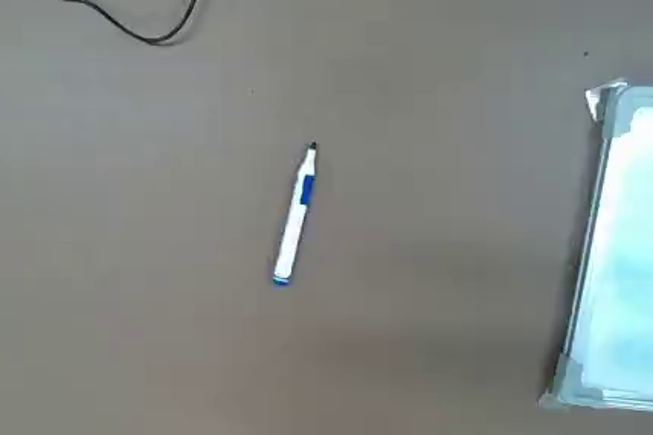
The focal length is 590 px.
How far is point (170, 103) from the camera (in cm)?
55.7
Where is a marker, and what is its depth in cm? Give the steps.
Position in the image: (308, 170)
Endpoints: (280, 284), (313, 144)
Size in the image = √((313 − 280)² + (284 − 144)²) = 144 px
Real size ≈ 13.4 cm
Depth = focal length × real size ÷ size in the image = 590 × 13.4 ÷ 144 = 54.9 cm
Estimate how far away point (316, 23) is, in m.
0.536
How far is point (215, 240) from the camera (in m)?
0.574
